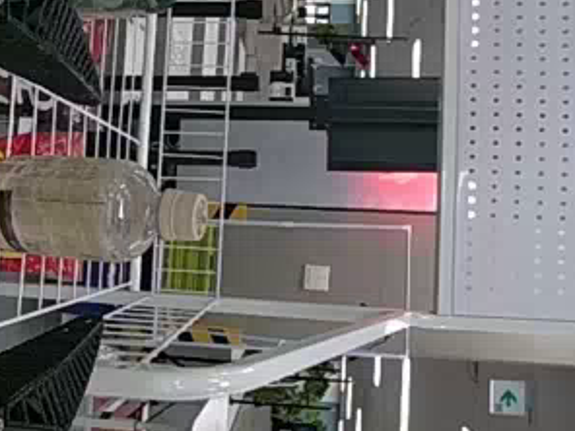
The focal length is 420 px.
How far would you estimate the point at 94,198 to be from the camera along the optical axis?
23.1cm

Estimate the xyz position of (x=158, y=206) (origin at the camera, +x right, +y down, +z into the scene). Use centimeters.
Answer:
(-7.8, -0.5, 25.1)

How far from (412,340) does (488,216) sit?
176.5 centimetres

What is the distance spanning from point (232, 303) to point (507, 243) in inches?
12.14

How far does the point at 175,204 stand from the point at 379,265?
1.910 metres

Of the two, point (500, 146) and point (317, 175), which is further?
point (317, 175)

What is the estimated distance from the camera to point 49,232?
0.236 metres

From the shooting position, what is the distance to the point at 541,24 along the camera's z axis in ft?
1.561

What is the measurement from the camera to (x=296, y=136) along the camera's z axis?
2.188 m

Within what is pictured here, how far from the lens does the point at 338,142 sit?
1.450 meters

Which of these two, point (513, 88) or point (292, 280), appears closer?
point (513, 88)

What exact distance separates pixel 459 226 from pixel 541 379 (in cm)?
280.0

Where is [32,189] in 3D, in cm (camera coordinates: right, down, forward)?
(-14.7, -1.5, 23.4)

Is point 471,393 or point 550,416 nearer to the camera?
point 550,416

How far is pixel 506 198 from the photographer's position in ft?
1.534

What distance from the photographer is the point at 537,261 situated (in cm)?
46.8

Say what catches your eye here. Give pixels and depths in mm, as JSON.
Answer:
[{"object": "bottle", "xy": [80, 208], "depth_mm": 231}]

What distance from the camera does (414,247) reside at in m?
2.102
